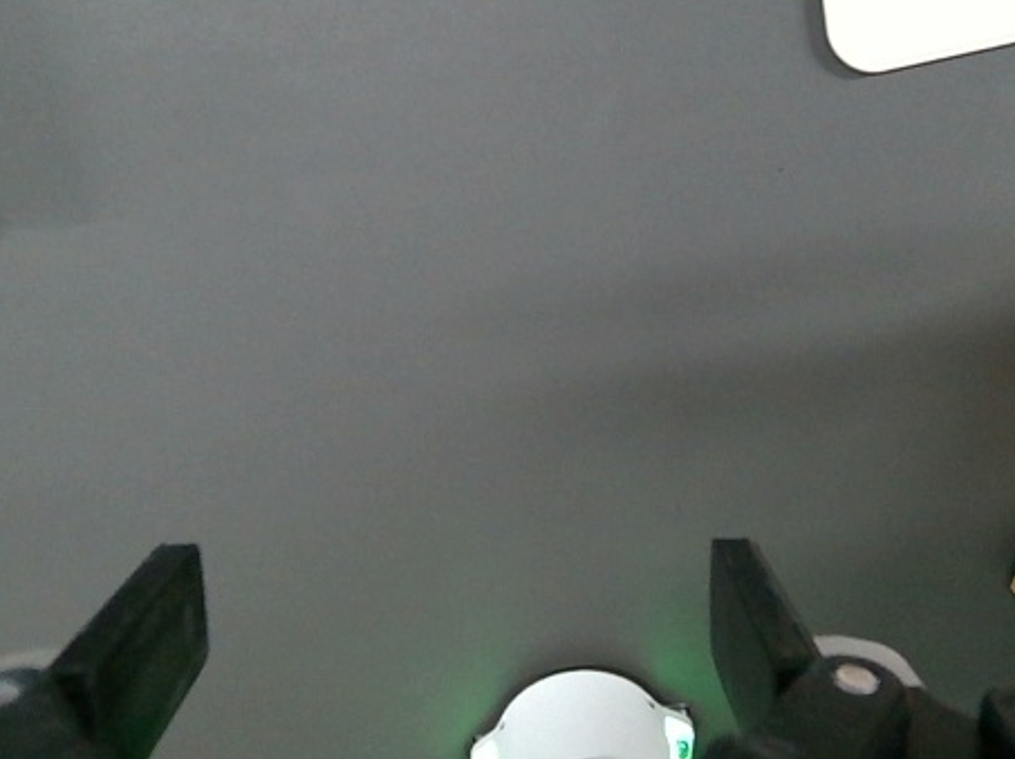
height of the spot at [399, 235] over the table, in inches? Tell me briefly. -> It's 0.0 inches up.
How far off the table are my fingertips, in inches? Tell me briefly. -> The drop is 18.1 inches.
